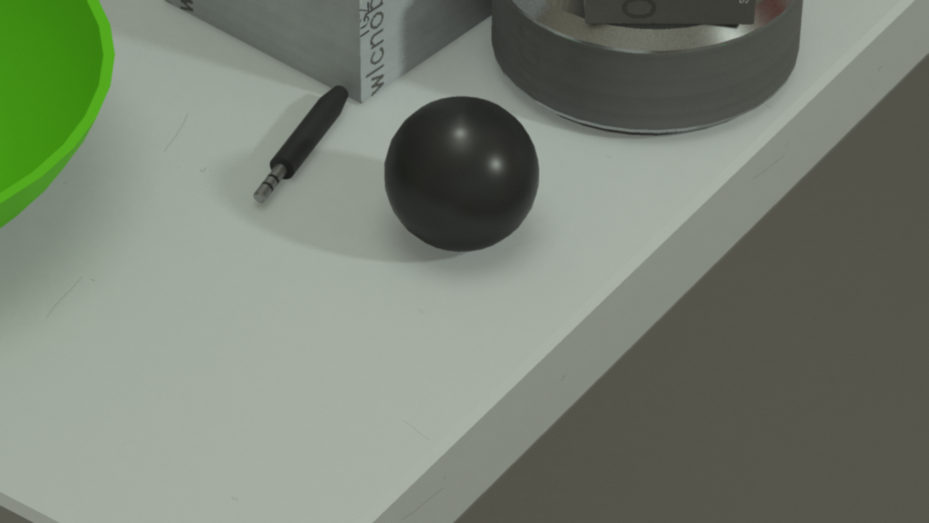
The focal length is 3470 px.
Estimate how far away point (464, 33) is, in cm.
96.8
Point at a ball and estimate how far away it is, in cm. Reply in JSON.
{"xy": [461, 173], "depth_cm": 86.8}
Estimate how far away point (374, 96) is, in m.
0.947
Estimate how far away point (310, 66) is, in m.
0.950
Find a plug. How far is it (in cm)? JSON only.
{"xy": [303, 140], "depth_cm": 92.1}
